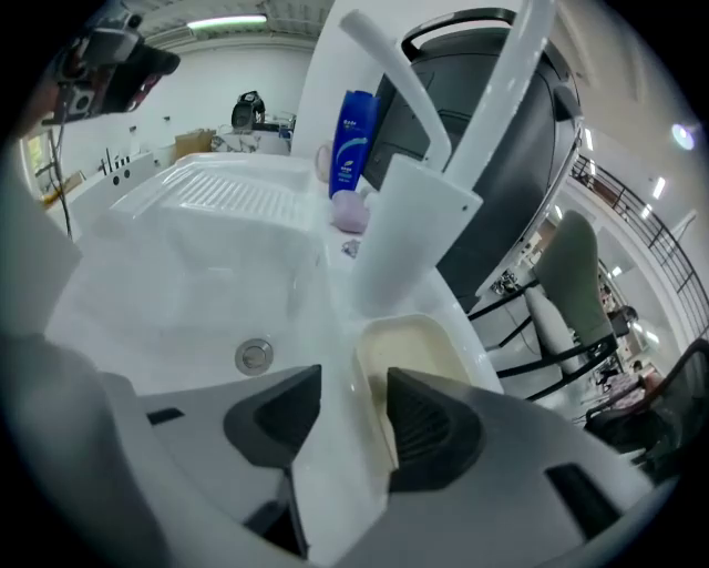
1. Of the shallow cream-coloured rectangular soap dish seen at (418, 340) and pixel (296, 418), which one is farther from the camera?
The shallow cream-coloured rectangular soap dish seen at (418, 340).
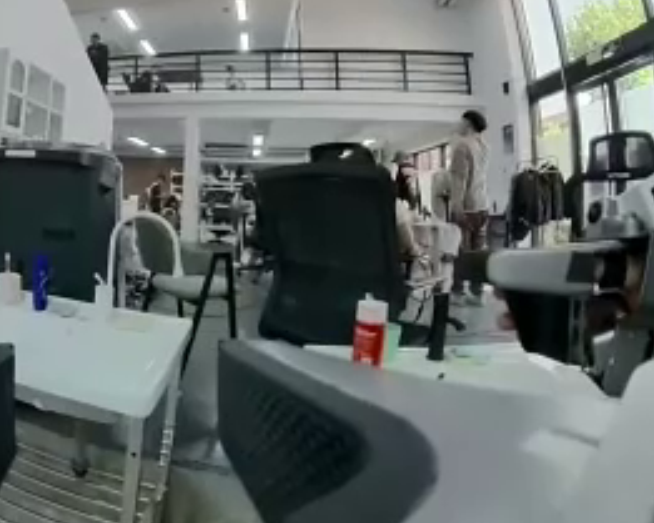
2. Of pixel (146, 48) and the white table seen at (66, 359), which one is farther from the camera?
Pixel (146, 48).
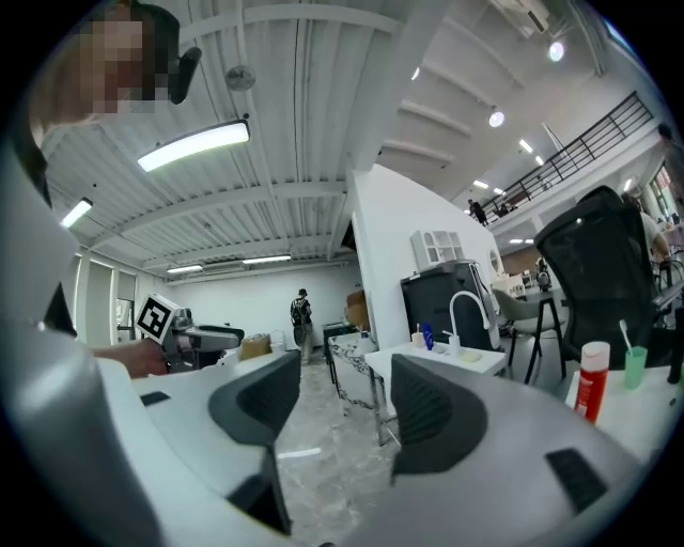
3. Of pixel (270, 296) and pixel (387, 356), which one is farther from the camera?
Pixel (270, 296).
